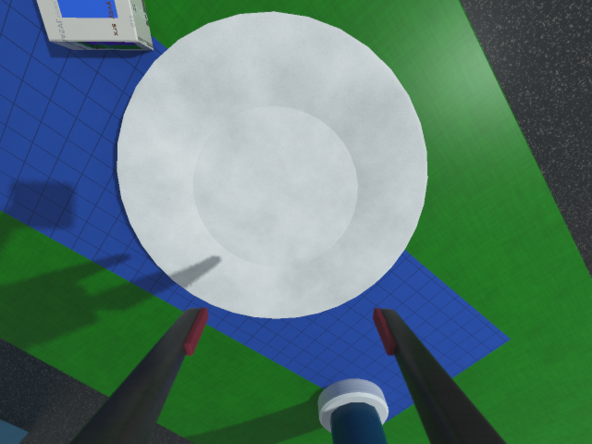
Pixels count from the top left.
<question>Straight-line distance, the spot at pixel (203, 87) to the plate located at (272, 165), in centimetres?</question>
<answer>about 7.4 centimetres</answer>
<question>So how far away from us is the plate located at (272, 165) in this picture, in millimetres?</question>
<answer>about 202 millimetres</answer>
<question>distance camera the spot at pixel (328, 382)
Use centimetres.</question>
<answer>about 31.0 centimetres</answer>
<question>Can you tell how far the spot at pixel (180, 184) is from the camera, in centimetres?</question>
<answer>about 20.3 centimetres</answer>
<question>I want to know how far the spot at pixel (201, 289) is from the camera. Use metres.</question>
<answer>about 0.232 metres</answer>
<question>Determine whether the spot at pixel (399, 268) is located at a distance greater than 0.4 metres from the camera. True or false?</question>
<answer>false</answer>
